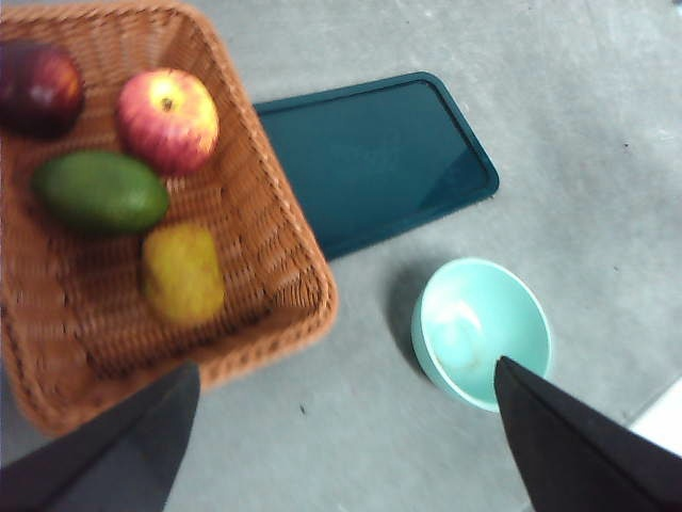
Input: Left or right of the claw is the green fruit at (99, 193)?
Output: left
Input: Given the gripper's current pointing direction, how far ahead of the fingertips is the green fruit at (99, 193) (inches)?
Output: approx. 8.0 inches
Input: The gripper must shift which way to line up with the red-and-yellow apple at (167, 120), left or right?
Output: left
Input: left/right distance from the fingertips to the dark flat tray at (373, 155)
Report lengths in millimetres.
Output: right 23 millimetres
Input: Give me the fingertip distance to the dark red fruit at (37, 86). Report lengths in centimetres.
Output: approx. 32.1 centimetres
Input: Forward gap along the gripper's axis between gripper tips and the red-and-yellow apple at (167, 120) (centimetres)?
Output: approx. 24.2 centimetres
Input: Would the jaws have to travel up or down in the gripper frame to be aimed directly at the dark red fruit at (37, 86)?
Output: up
